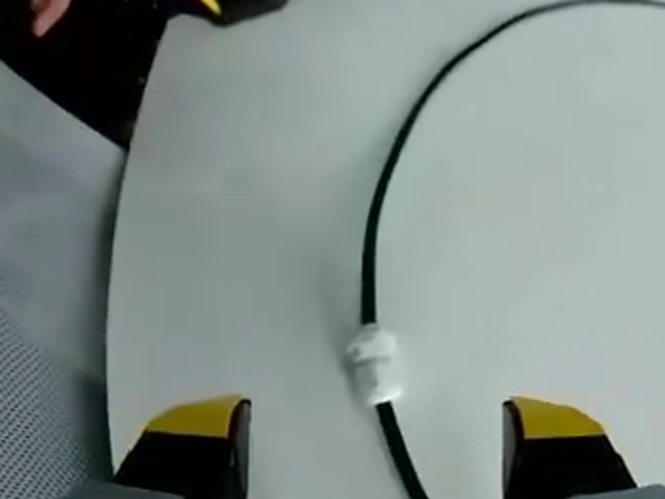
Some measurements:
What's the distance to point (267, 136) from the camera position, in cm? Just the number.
26.6
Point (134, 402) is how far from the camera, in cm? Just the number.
18.0
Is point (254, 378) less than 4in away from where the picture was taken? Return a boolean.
False
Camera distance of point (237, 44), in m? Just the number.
0.357
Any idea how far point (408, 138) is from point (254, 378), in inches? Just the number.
6.5
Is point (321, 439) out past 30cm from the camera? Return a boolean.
False
